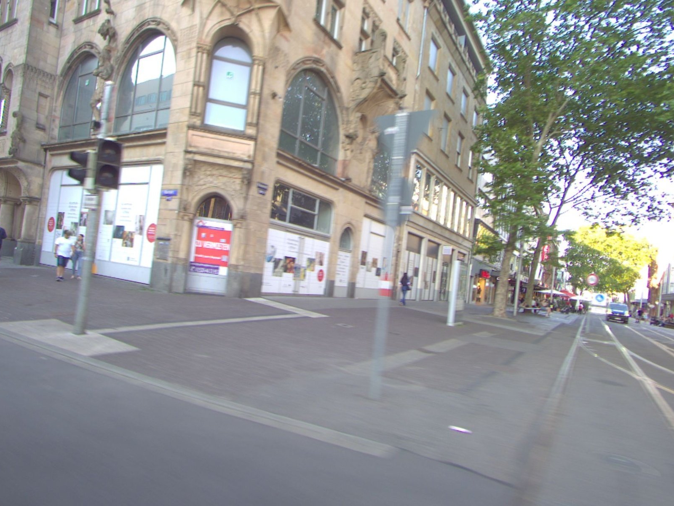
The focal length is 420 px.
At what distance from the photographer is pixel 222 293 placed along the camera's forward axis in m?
13.9

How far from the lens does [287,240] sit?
1600cm

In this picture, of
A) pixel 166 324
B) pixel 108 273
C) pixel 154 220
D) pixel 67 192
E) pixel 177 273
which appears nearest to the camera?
pixel 166 324

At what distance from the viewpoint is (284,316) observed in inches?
466

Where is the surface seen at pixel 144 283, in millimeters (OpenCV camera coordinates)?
(-6685, 1008, 14125)

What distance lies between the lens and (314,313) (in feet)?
44.1

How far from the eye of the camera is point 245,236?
13.4 meters

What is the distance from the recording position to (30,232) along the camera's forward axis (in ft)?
59.4

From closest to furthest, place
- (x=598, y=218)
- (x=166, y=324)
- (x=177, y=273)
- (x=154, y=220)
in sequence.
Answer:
1. (x=166, y=324)
2. (x=177, y=273)
3. (x=154, y=220)
4. (x=598, y=218)

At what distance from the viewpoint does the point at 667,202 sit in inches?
1241

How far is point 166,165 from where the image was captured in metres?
13.4

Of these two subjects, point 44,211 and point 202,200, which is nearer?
point 202,200

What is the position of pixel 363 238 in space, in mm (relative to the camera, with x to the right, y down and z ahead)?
(1323, -688, 21299)

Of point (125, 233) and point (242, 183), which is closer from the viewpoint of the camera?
point (242, 183)

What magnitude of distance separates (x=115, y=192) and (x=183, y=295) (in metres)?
6.83

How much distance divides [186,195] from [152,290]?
3.20m

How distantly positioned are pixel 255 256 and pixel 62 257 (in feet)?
21.4

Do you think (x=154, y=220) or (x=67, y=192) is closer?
(x=154, y=220)

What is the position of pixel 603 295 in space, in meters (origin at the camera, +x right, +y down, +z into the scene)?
(13.47, 2.09, 21.58)

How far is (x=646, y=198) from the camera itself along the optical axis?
29673mm

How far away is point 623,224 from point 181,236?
3313 cm

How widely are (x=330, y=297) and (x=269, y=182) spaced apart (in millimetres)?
6320

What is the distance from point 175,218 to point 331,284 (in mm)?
7848
